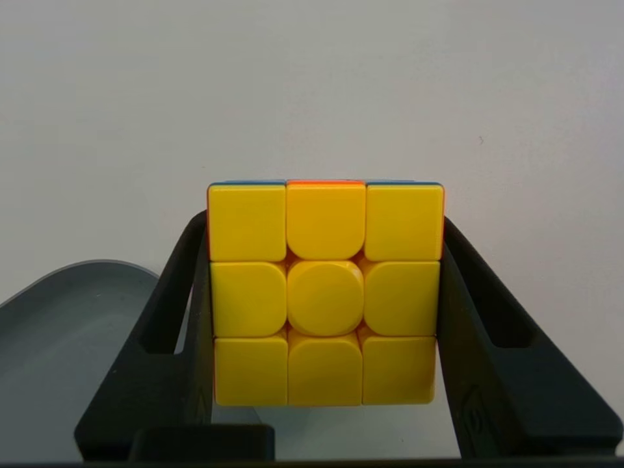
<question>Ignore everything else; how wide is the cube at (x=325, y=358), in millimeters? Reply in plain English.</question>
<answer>The estimated width of the cube at (x=325, y=358) is 20 mm.</answer>
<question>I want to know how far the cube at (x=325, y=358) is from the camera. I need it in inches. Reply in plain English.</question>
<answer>The cube at (x=325, y=358) appears at a camera distance of 4.5 in.</answer>
